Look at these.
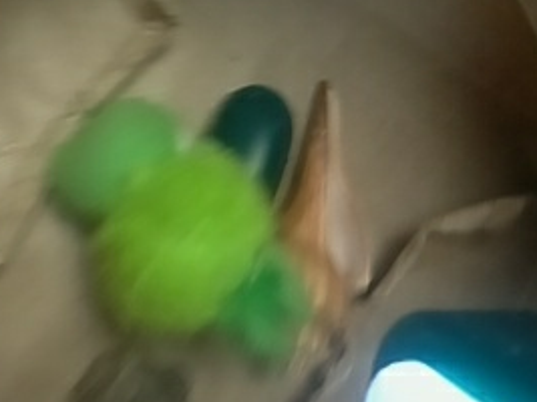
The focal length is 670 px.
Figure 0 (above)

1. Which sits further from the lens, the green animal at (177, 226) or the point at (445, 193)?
The point at (445, 193), I'd say.
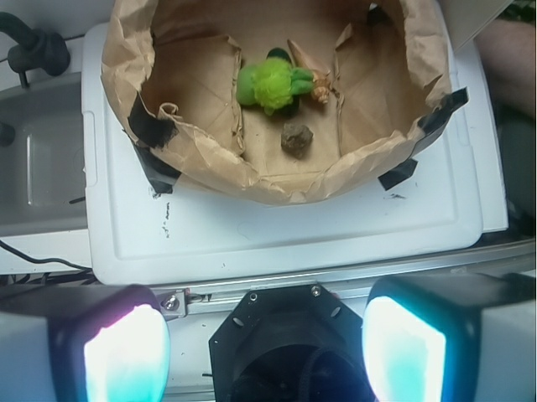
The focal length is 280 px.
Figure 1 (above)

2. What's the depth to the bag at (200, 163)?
Around 162 millimeters.
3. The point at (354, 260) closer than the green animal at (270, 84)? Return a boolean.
false
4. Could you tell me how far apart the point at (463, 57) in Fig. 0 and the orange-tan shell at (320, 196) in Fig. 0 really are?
Just about 64 millimeters.
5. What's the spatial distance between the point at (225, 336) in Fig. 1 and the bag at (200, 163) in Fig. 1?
It's about 186 millimeters.
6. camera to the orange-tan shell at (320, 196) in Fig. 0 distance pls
About 198 millimeters.
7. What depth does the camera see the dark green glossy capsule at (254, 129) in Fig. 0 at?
Its depth is about 186 millimeters.
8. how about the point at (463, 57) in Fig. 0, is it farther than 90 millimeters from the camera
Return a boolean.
true
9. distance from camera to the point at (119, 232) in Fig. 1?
Roughly 298 millimeters.
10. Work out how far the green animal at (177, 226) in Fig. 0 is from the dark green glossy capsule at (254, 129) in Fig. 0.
I get 50 millimeters.
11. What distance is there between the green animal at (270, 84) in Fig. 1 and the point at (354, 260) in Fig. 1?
About 190 millimeters, straight-line.
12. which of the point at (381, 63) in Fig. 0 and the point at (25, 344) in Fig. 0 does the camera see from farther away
The point at (381, 63) in Fig. 0 lies farther out.
